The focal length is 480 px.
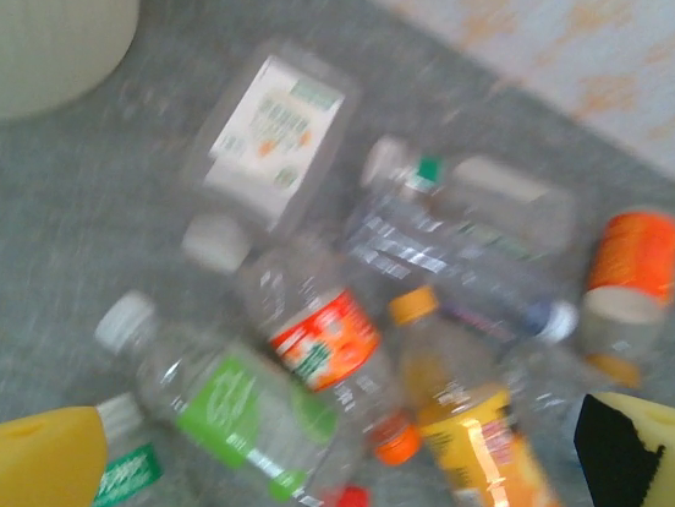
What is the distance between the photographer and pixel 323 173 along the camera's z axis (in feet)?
1.073

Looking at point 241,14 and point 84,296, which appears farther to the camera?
point 241,14

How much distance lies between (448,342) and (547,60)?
31.3 centimetres

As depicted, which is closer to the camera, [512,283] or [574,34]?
[512,283]

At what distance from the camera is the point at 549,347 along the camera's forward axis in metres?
0.340

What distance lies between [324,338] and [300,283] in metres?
0.035

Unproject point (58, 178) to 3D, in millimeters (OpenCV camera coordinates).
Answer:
(-185, -50, 314)

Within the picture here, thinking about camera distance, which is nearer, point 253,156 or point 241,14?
point 253,156

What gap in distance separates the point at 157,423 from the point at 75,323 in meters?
0.079

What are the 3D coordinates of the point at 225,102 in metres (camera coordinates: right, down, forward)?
(-0.073, -0.099, 0.312)

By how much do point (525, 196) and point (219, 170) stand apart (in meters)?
0.234

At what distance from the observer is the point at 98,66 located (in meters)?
0.321

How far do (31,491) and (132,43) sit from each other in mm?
368

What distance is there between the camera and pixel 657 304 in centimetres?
37.5

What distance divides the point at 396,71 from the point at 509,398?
0.966 feet

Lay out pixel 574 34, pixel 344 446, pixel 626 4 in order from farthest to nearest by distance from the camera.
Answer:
pixel 574 34
pixel 626 4
pixel 344 446

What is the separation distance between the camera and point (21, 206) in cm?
30.2

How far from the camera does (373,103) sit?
0.417 meters

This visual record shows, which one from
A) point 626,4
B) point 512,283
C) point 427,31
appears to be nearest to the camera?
point 512,283

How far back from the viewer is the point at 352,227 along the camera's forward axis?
34.4cm

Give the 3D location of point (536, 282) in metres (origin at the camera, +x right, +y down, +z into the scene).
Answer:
(0.149, 0.021, 0.361)

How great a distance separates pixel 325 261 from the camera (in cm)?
29.7

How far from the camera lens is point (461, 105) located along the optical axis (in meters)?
0.450
